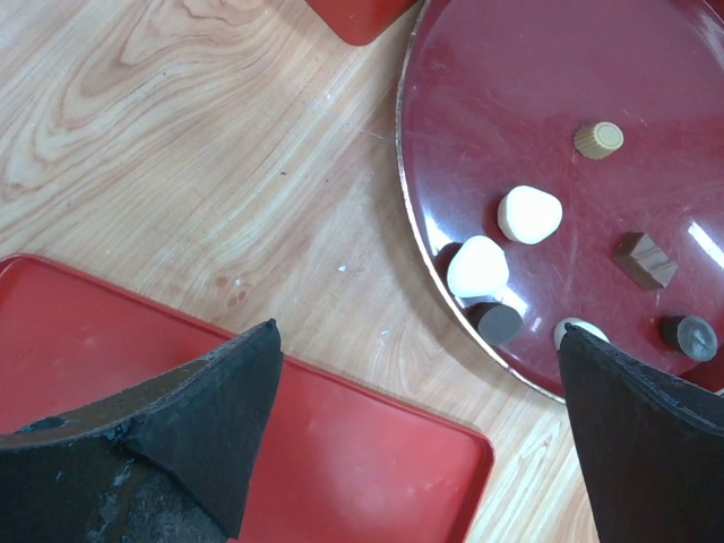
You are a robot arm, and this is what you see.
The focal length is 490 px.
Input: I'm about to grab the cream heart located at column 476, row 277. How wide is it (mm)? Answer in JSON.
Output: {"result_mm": 31}
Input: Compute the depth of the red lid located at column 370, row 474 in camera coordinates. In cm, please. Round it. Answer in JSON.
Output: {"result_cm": 25}
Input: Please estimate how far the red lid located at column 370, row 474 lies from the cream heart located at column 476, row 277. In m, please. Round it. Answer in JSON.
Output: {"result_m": 0.12}
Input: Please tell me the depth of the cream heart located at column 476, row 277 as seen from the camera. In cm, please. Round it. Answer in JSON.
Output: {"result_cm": 25}
